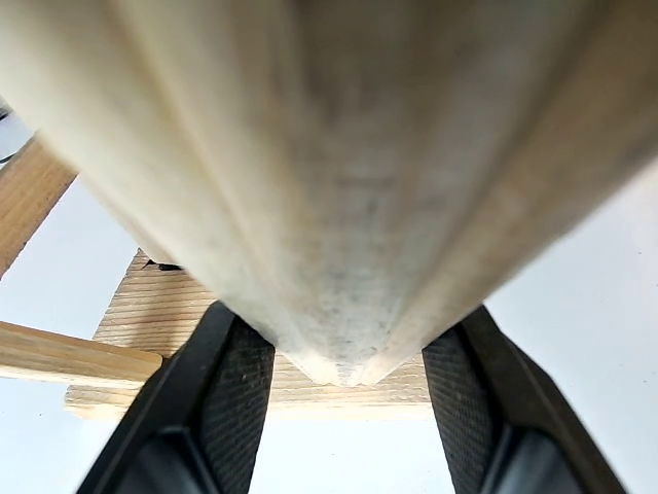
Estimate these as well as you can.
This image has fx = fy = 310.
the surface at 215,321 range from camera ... 7 cm.
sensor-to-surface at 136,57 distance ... 3 cm.
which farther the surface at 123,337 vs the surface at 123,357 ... The surface at 123,337.
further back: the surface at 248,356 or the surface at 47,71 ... The surface at 248,356.
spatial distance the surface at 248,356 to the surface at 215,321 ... 1 cm.
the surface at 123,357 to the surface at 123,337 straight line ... 4 cm.
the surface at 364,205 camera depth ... 4 cm.
